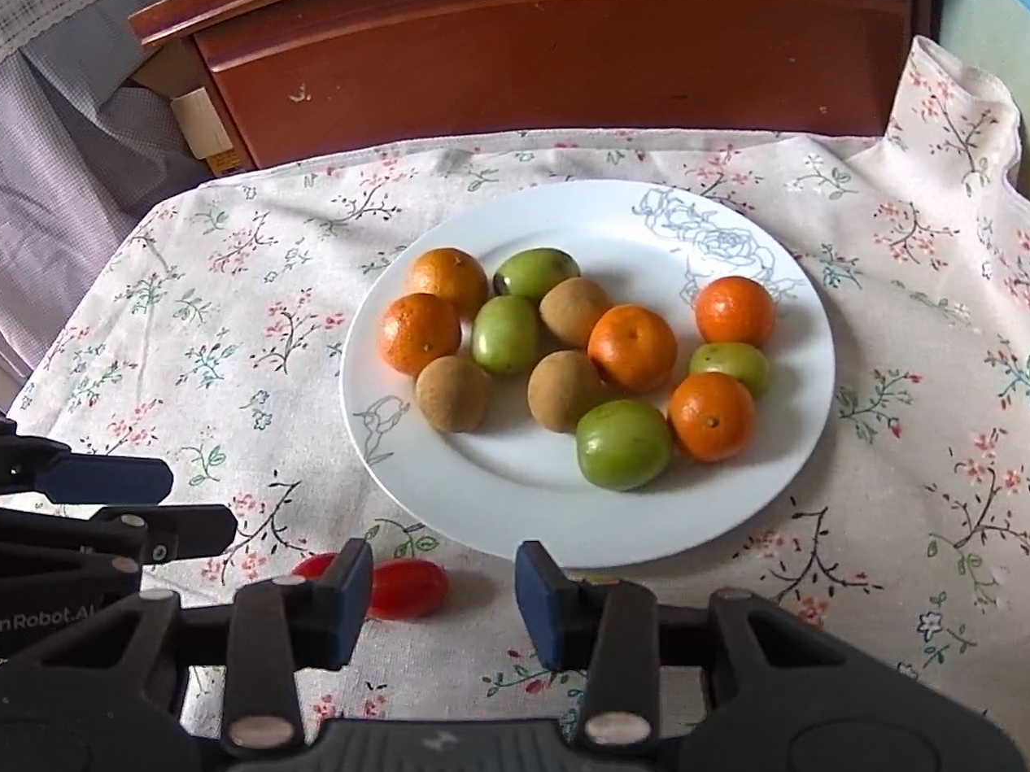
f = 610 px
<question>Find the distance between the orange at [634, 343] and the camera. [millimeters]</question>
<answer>It's about 209 mm away.</answer>
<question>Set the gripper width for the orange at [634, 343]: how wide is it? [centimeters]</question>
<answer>I'd say 3.3 cm.</answer>
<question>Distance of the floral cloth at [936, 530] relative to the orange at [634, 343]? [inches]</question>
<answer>Close to 5.2 in.</answer>
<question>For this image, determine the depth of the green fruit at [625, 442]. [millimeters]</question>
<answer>The depth is 186 mm.</answer>
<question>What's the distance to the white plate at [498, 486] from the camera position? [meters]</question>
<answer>The white plate at [498, 486] sits about 0.211 m away.</answer>
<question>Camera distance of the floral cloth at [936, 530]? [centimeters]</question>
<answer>Roughly 15.5 cm from the viewpoint.</answer>
